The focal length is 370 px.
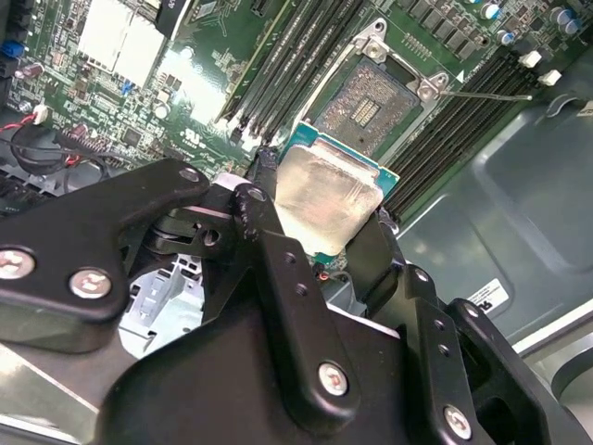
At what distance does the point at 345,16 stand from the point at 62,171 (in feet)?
0.768

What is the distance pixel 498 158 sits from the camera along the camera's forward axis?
0.859 ft

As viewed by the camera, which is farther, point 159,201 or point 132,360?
point 159,201

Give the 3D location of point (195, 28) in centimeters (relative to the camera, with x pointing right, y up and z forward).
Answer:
(-6.3, 12.2, 23.1)

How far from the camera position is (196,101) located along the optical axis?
0.847 ft

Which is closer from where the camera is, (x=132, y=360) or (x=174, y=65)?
(x=132, y=360)

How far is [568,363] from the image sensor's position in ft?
1.012

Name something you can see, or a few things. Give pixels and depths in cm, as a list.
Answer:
- small flat square silver-topped cpu [328, 196]: 14.3 cm

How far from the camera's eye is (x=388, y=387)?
7.5cm

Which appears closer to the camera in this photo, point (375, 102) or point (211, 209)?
point (211, 209)

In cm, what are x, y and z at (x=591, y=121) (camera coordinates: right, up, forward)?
(17.4, 5.8, 21.3)

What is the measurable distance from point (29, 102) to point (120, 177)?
23.9cm

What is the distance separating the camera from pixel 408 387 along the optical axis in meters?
0.076

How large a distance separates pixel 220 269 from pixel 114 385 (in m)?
0.054

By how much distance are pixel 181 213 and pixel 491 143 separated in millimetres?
253

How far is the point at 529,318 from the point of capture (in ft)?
0.590

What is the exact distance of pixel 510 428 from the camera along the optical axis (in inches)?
3.35

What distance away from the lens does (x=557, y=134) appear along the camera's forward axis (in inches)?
9.02
